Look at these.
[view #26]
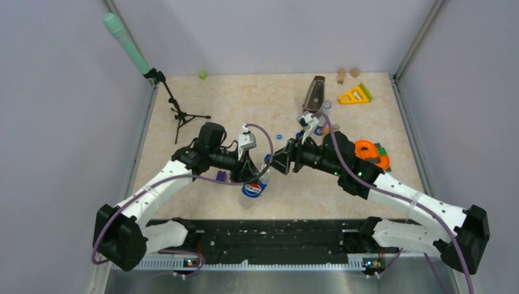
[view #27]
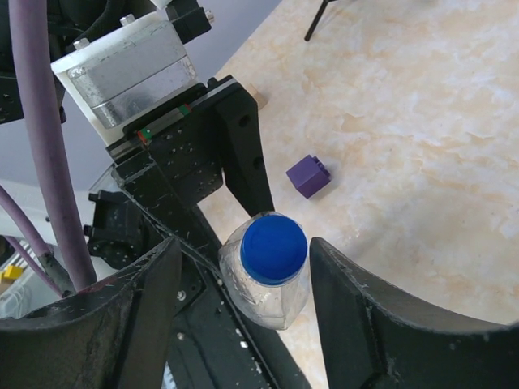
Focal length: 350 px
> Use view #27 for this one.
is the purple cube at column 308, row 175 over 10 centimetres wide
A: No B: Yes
A
